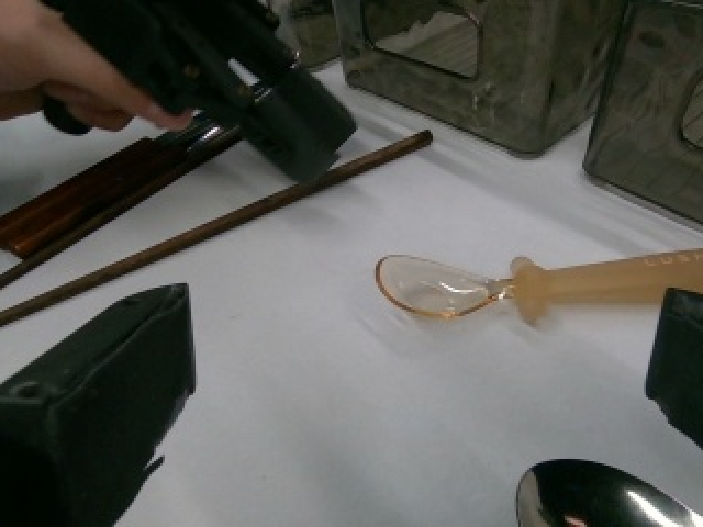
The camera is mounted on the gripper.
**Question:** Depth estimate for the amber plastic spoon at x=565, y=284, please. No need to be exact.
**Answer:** 0.16 meters

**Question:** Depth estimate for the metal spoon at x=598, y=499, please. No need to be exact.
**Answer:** 0.11 meters

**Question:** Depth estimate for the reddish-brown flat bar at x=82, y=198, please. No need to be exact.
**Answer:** 0.25 meters

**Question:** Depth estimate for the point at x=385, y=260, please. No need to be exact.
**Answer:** 0.20 meters

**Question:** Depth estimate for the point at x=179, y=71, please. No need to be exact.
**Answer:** 0.18 meters

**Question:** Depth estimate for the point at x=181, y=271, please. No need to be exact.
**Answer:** 0.21 meters

